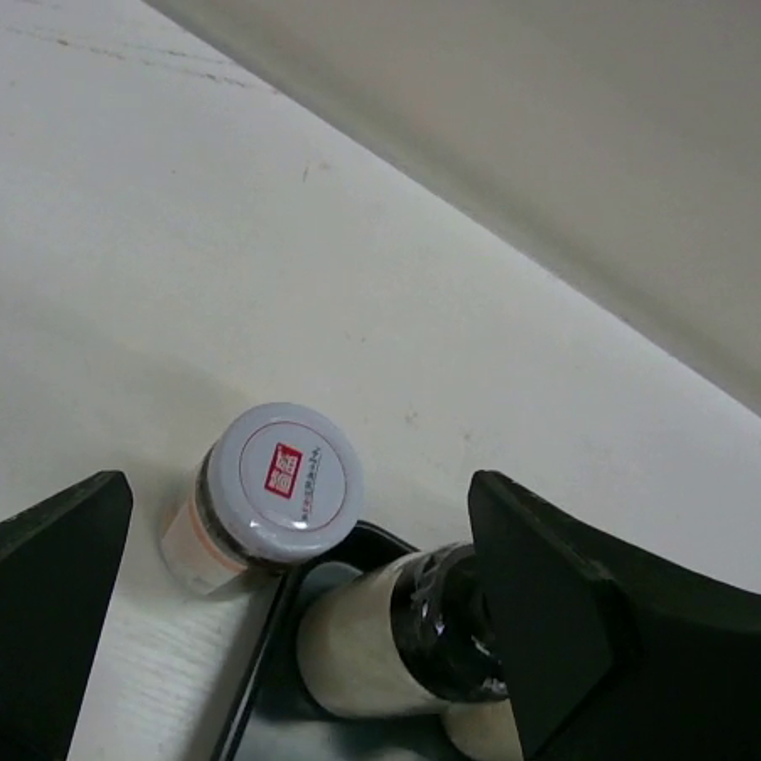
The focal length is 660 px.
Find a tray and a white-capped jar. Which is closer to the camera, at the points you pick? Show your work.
Tray: pixel (283, 753), depth ~ 29.6 cm
White-capped jar: pixel (275, 497), depth ~ 24.2 cm
Depths: 24.2 < 29.6
Answer: white-capped jar
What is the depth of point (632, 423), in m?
0.513
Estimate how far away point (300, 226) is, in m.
0.443
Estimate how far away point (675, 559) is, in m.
0.470
